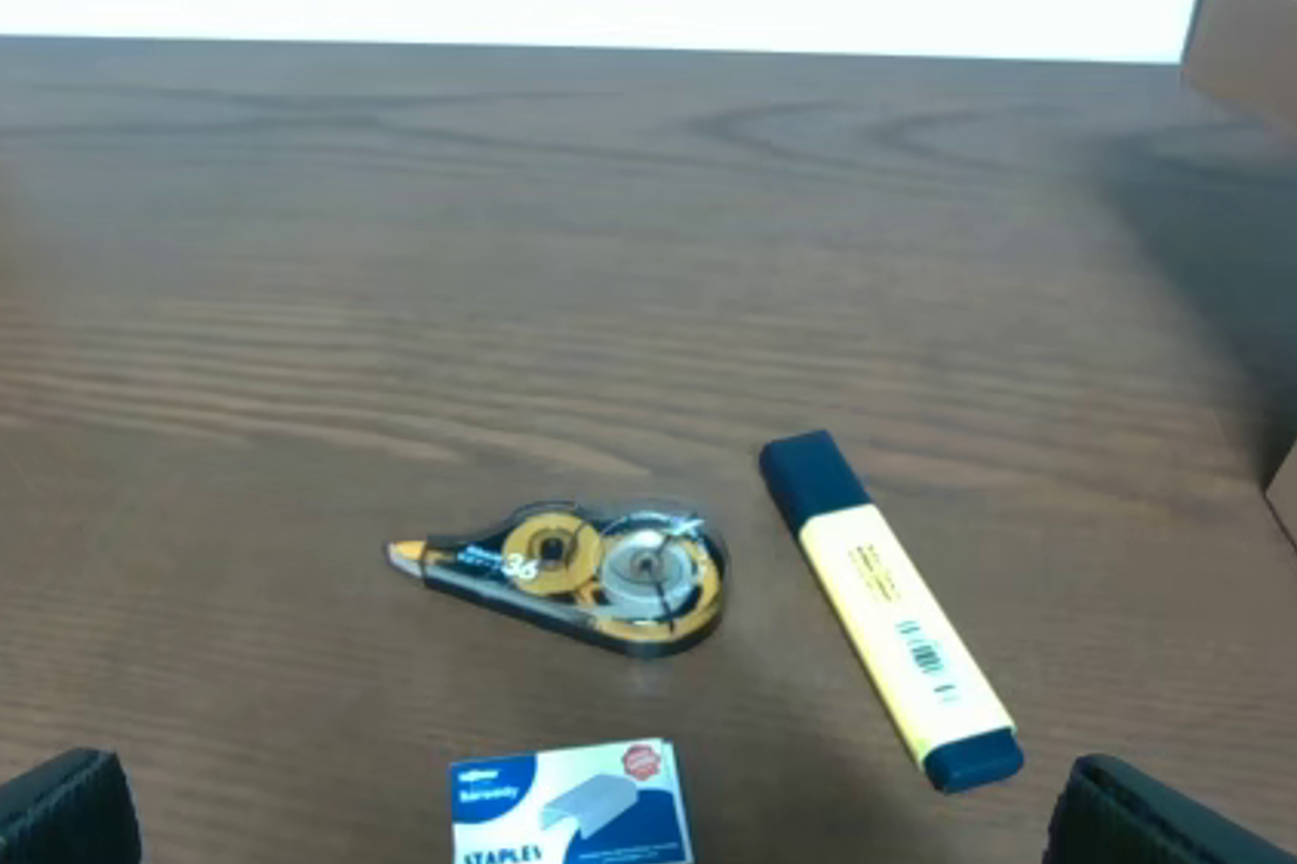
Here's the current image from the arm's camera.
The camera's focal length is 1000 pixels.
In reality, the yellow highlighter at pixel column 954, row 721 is 24mm wide.
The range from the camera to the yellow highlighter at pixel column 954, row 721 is 239mm.
